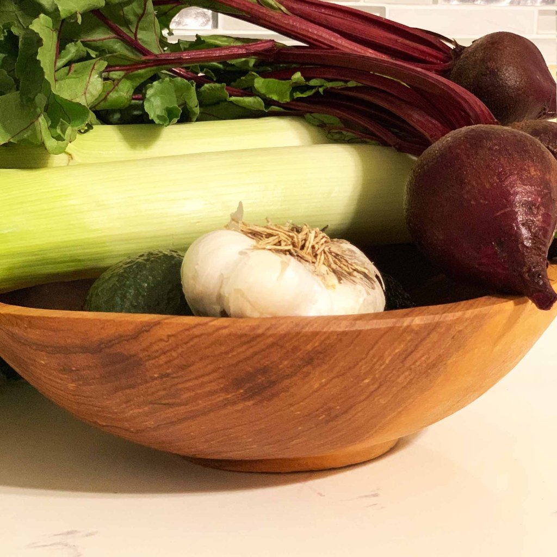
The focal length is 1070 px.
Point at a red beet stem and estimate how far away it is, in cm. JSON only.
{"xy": [398, 73], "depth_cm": 44.5}
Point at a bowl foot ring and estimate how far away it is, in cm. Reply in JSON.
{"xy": [301, 462], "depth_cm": 38.5}
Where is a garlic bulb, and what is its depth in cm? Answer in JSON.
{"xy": [278, 273], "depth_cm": 34.9}
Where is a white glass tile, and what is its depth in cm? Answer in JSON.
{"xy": [466, 19], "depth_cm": 78.5}
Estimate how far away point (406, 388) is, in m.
0.342
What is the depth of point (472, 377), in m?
0.357
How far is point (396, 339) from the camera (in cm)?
33.0
